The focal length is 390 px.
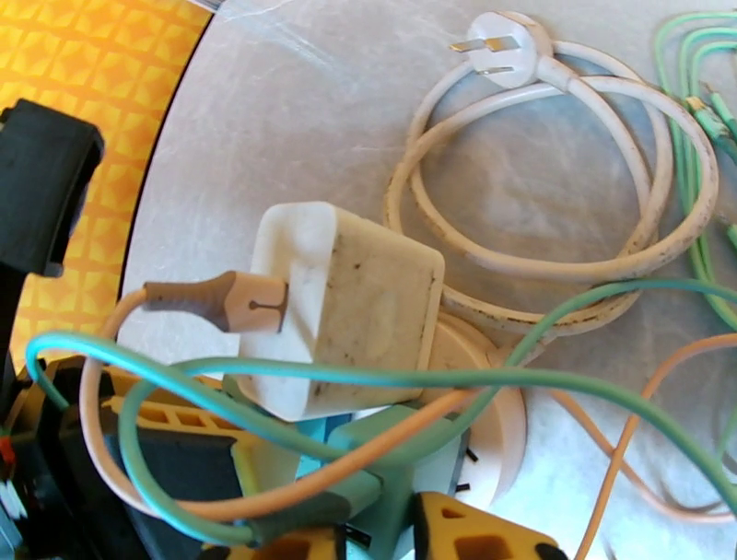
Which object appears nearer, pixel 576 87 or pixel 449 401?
pixel 449 401

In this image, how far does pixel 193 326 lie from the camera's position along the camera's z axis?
0.287 meters

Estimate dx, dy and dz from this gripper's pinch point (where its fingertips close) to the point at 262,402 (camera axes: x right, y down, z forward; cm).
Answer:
(-3.3, -2.2, 0.6)

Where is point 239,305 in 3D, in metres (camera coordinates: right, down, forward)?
(-0.033, 0.001, 0.087)

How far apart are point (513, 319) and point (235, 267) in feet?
0.631

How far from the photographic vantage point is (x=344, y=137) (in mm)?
205

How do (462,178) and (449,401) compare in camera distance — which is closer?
(449,401)

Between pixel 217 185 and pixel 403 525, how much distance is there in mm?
285

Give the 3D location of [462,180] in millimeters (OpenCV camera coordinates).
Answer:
(35, -52, 162)

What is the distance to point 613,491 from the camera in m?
0.113

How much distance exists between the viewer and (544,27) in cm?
13.8

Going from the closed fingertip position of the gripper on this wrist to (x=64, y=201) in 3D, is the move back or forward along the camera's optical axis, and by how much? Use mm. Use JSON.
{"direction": "back", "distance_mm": 22}

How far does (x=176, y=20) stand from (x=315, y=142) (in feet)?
1.458

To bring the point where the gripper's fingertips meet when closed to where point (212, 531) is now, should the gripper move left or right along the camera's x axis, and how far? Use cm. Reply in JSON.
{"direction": "left", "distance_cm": 3.0}

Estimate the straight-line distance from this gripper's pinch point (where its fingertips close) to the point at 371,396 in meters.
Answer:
0.027

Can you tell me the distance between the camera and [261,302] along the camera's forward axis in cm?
9.0

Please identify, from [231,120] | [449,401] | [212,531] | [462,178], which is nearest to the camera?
[212,531]

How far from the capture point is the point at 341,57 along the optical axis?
215 millimetres

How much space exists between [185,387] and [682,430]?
0.147 metres

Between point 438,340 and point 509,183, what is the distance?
0.234 ft

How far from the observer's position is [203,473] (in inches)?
3.43

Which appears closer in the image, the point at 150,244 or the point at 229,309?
the point at 229,309

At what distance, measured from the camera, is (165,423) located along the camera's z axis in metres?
0.088

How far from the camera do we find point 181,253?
0.311m

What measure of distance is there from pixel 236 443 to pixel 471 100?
169 millimetres

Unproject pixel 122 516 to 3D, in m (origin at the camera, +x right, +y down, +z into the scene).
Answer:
(-0.074, 0.061, 0.077)

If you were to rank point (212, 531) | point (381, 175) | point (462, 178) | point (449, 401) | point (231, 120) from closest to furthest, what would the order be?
1. point (212, 531)
2. point (449, 401)
3. point (462, 178)
4. point (381, 175)
5. point (231, 120)
